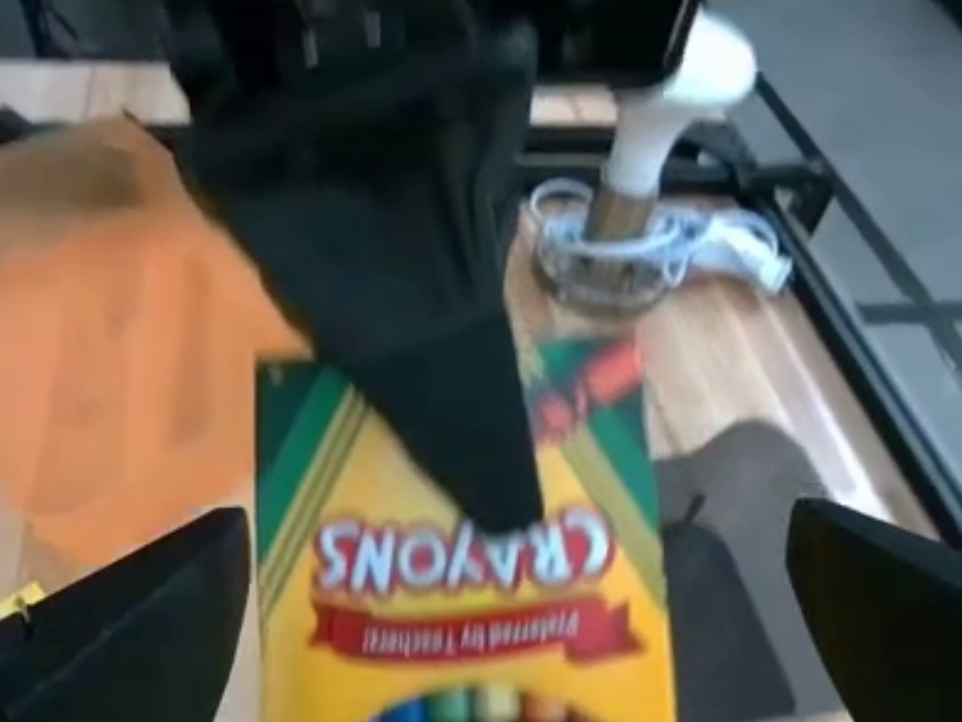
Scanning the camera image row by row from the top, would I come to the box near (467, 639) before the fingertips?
No.
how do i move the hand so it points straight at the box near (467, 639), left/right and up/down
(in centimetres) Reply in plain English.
Jog 1.0 cm to the left and 2.8 cm down.
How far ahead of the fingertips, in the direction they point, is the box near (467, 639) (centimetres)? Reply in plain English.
1.7 cm.
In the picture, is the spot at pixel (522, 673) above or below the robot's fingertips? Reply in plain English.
In the picture, the spot at pixel (522, 673) is below the robot's fingertips.
